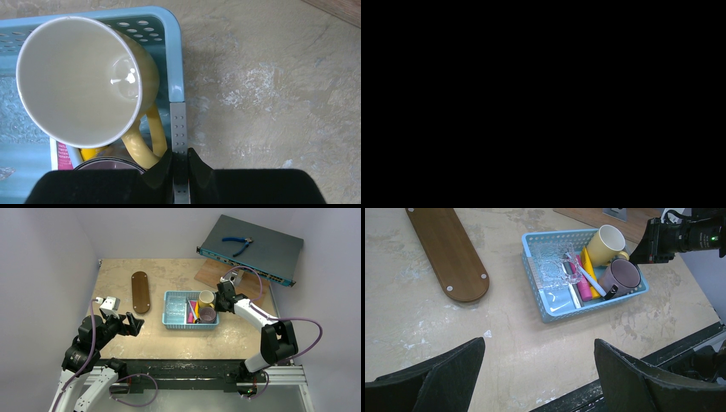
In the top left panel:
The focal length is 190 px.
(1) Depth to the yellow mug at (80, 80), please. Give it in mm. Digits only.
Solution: 144
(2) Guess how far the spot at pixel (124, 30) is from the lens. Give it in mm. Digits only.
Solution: 143
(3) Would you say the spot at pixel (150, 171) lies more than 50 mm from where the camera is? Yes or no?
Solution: yes
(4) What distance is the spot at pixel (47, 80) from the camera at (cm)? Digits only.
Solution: 12.5
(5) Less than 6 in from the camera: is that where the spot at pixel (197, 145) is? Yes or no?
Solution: no
